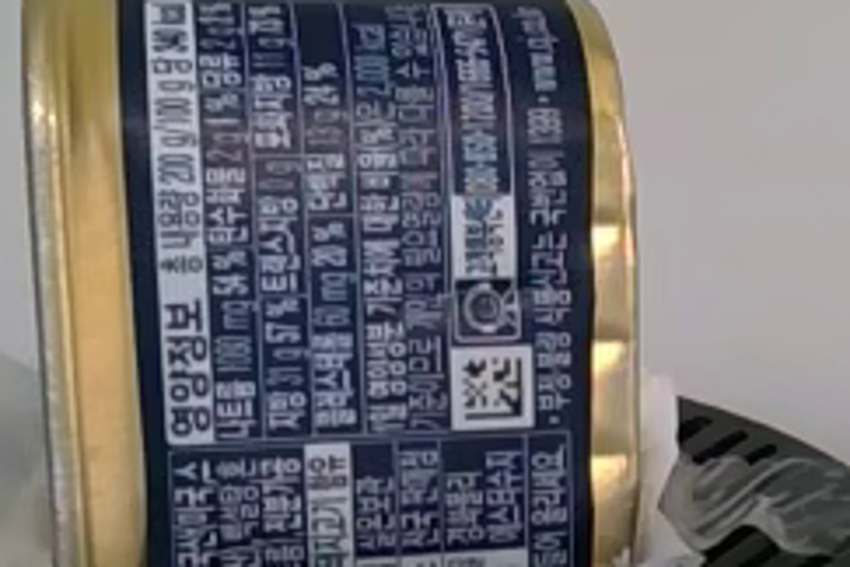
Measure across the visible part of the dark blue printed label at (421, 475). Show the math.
Real span ≈ 3.4 cm
Edge pixels: (150, 491), (590, 466)
Span in pixels = sqrt((590 - 150)^2 + (491 - 466)^2) = 441 px
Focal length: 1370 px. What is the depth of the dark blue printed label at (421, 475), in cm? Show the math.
Distance = focal length * real span / span in pixels = 1370 * 3.4 / 441 = 10.6 cm
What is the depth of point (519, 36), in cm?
10.7
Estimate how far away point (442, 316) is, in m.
0.106
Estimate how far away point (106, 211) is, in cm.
10.0
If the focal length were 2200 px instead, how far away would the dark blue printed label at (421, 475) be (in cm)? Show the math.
Distance = focal length * real span / span in pixels = 2200 * 3.4 / 441 = 17.0 cm
